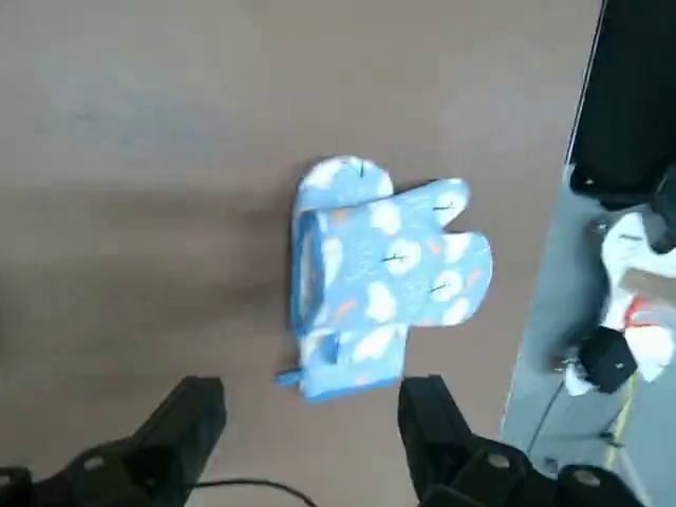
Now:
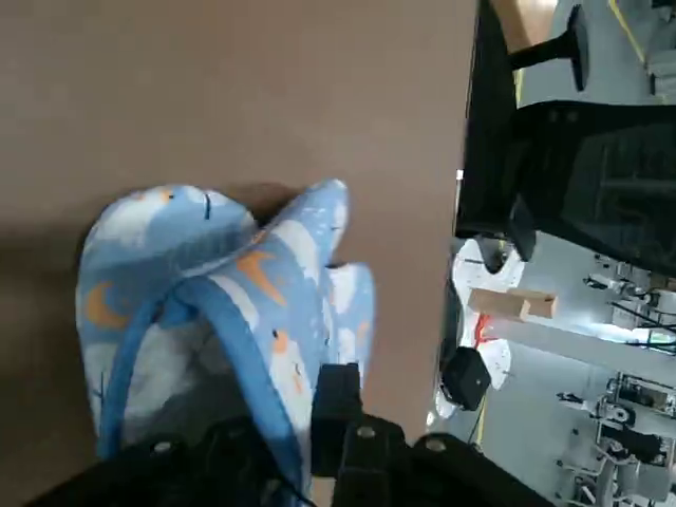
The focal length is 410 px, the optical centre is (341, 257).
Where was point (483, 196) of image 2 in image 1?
[639, 167]
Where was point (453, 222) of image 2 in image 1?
[559, 190]
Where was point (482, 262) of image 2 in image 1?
[643, 240]
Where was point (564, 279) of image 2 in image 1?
out of view
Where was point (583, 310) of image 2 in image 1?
out of view
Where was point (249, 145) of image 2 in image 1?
[391, 132]
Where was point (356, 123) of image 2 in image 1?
[470, 112]
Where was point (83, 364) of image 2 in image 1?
[293, 253]
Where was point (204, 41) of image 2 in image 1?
[367, 70]
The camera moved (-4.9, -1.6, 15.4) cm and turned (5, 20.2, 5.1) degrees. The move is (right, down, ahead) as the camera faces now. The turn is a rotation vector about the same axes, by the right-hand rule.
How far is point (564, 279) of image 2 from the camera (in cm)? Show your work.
In image 1: out of view, so can't triangulate
Depth ≈ 335.7 cm
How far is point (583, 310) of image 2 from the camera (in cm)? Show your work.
In image 1: out of view, so can't triangulate
Depth ≈ 390.8 cm
